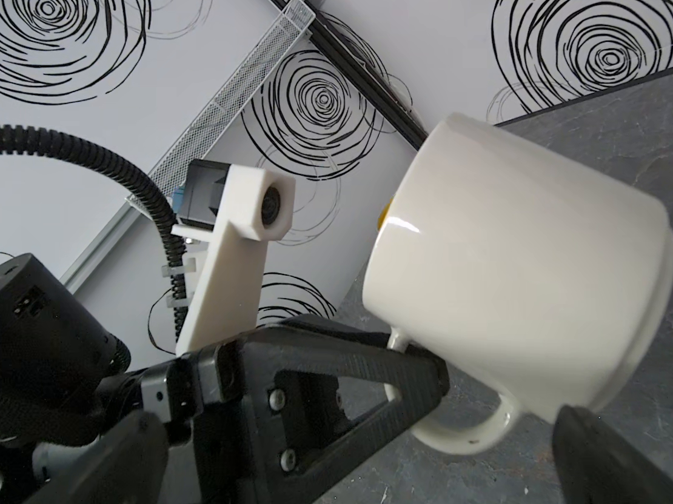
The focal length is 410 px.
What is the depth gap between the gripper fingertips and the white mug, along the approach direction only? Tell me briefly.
3.5 centimetres ahead.
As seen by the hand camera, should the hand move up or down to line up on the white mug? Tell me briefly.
Should be up.
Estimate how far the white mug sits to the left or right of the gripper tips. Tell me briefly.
Around 4.7 centimetres to the right.
